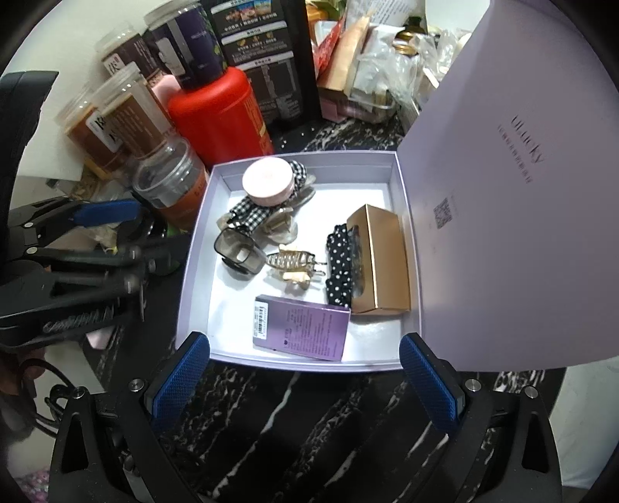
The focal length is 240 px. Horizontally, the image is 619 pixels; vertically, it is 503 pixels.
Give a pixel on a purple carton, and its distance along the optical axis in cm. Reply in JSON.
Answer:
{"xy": [302, 327], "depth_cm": 21.8}

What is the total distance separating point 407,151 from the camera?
0.697 ft

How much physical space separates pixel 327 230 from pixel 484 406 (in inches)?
9.57

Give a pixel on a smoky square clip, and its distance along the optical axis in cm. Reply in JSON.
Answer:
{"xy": [238, 248], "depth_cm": 24.2}

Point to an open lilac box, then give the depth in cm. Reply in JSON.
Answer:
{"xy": [194, 286], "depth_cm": 23.6}

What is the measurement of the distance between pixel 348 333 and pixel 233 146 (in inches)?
9.99

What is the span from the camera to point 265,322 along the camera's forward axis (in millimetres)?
225

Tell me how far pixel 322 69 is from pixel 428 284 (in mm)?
326

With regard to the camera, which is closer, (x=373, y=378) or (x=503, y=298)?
(x=503, y=298)

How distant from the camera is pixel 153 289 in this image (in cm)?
29.3

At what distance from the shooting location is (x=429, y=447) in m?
0.176

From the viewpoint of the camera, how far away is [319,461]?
19.1 cm

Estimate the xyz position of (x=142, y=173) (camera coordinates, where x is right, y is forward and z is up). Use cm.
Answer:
(-18.9, 21.7, 10.4)

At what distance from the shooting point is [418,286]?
0.608 ft

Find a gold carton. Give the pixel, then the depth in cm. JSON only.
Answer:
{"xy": [381, 259], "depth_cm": 20.4}

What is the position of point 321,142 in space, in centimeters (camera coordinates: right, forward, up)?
(2.5, 33.4, 18.6)

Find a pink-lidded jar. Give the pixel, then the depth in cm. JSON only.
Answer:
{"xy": [269, 182], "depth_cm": 21.8}

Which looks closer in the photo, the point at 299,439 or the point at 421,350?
the point at 421,350

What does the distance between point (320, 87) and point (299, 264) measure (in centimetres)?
27.5

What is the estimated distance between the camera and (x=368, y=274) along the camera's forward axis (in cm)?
20.2

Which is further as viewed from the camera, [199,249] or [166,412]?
[199,249]

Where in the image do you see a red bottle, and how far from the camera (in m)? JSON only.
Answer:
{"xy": [217, 116], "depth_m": 0.213}

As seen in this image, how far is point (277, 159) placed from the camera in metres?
0.226
